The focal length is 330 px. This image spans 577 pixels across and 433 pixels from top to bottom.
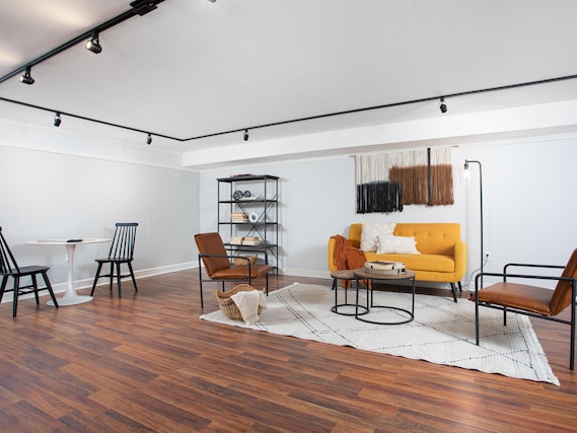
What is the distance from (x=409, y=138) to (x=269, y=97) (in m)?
2.21

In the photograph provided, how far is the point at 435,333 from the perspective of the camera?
3.04 metres

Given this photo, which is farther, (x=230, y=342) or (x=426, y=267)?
(x=426, y=267)

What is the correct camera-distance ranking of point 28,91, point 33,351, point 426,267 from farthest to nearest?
point 426,267 → point 28,91 → point 33,351

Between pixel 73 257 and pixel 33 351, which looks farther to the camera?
pixel 73 257

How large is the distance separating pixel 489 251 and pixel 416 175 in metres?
1.51

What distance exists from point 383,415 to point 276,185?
507 centimetres

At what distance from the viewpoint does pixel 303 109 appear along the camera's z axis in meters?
4.26

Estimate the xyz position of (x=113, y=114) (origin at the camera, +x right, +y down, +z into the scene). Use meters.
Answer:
(-2.29, -1.34, 4.39)

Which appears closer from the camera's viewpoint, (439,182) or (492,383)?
(492,383)

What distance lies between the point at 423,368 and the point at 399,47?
8.12ft

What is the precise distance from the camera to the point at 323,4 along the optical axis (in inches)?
85.1

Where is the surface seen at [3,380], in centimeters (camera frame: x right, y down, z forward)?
(-191, 110, 225)

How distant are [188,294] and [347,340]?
265 centimetres

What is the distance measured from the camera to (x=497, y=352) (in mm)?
2582

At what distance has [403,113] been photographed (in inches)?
175

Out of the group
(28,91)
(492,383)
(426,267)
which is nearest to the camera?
(492,383)

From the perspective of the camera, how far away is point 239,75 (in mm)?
3256

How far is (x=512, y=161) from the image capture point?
183 inches

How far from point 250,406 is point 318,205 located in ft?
14.6

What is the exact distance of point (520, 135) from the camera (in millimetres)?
4465

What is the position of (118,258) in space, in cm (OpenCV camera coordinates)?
(-266, 65, 525)

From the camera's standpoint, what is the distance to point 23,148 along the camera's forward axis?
4.66 meters
